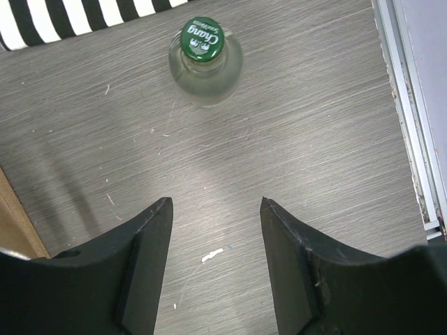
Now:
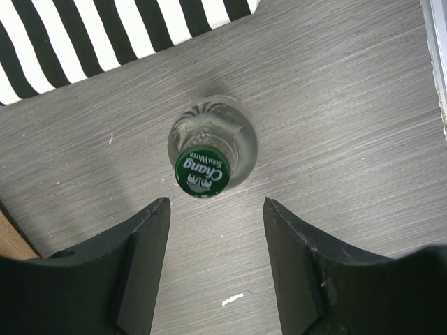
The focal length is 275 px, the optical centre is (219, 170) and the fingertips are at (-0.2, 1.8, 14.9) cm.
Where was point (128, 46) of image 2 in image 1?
[131, 3]
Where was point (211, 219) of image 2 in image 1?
[195, 170]
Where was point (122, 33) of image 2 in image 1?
out of view
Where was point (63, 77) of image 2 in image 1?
[69, 28]
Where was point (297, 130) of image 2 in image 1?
[274, 88]
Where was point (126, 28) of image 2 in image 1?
out of view
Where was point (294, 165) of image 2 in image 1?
[271, 120]
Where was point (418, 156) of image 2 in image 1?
[373, 115]
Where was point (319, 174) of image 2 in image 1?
[292, 128]
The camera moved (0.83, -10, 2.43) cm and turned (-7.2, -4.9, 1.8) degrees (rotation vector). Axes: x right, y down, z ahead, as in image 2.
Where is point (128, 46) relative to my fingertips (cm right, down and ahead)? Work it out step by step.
Same point in image 1: (131, 3)
Lens distortion: small
Without the rotation = (131, 3) rotated by (7.2, 4.9, -1.8) degrees = (144, -40)
Disparity in y = -40 − 46 = -86 px
Pixels from centre = -40 − 170 = -210 px
Depth = (focal length × move down − pixels from centre × move ahead) ÷ disparity = (275 × (-10) − (-210) × 2.43) ÷ (-86) = (-2750 − (-510.3)) ÷ (-86) = -2239.7 ÷ (-86) = 26.0 cm
Right of the camera ≈ -8.7 cm
Down from the camera ≈ -11.9 cm
From the fingertips = (right, down, depth) − fingertips = (-8.7, -11.9, 26.0) − (-0.2, 1.8, 14.9) = (-8.5, -13.7, 11.1) cm
Between the fingers? no
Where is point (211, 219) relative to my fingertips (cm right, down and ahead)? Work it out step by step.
Same point in image 1: (195, 170)
Lens distortion: small
Without the rotation = (195, 170) rotated by (7.2, 4.9, -1.8) degrees = (218, 136)
Disparity in y = 136 − 219 = -83 px
Pixels from centre = 136 − 170 = -34 px
Depth = (focal length × move down − pixels from centre × move ahead) ÷ disparity = (275 × (-10) − (-34) × 2.43) ÷ (-83) = (-2750 − (-82.62)) ÷ (-83) = -2667.38 ÷ (-83) = 32.1 cm
Right of the camera = (x − centre x) × depth ÷ focal length = (211 − 219) × 32.1 ÷ 275 = -0.9 cm
Down from the camera = (y − centre y) × depth ÷ focal length = (219 − 170) × 32.1 ÷ 275 = 5.7 cm
From the fingertips = (right, down, depth) − fingertips = (-0.9, 5.7, 32.1) − (-0.2, 1.8, 14.9) = (-0.7, 3.9, 17.2) cm
Between the fingers? no
